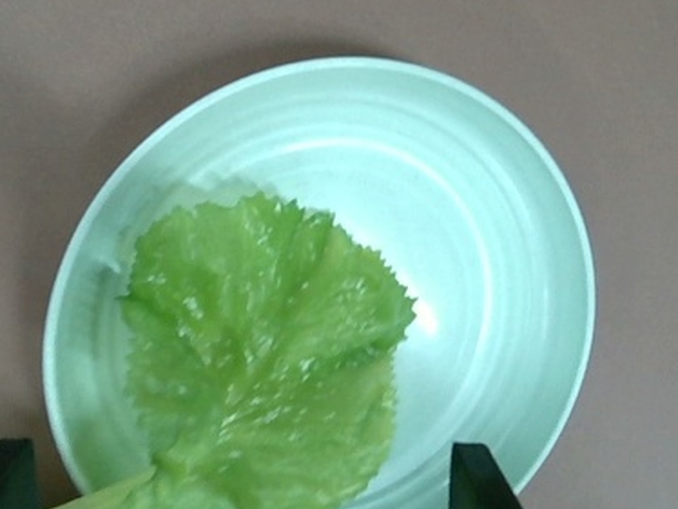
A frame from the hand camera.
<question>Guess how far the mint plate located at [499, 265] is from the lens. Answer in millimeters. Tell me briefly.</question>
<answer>About 275 mm.</answer>
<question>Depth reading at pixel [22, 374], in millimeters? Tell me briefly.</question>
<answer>Roughly 240 mm.</answer>
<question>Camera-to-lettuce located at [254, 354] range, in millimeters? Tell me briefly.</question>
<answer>Somewhere near 244 mm.</answer>
